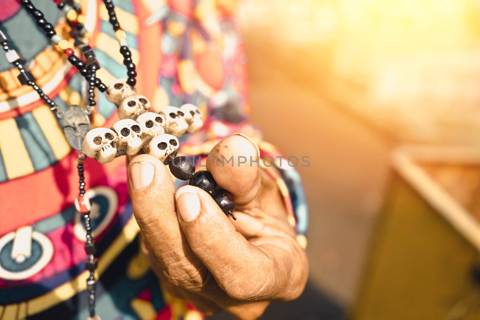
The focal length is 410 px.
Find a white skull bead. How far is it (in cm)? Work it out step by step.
Pixel: (100, 144)
Edge pixels: (88, 131), (112, 159)
Size in the image = √((112 − 88)² + (159 − 131)²) = 37 px
True size ≈ 1.8 cm
Distance from the camera = focal length × true size ÷ size in the image = 410 × 1.8 ÷ 37 = 19.9 cm
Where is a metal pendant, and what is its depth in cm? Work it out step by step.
Pixel: (76, 125)
Edge pixels: (75, 104), (76, 149)
Size in the image = √((76 − 75)² + (149 − 104)²) = 45 px
True size ≈ 2.5 cm
Distance from the camera = focal length × true size ÷ size in the image = 410 × 2.5 ÷ 45 = 22.8 cm
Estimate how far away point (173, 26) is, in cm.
31.9
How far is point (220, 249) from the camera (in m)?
0.202
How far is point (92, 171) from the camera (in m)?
0.266
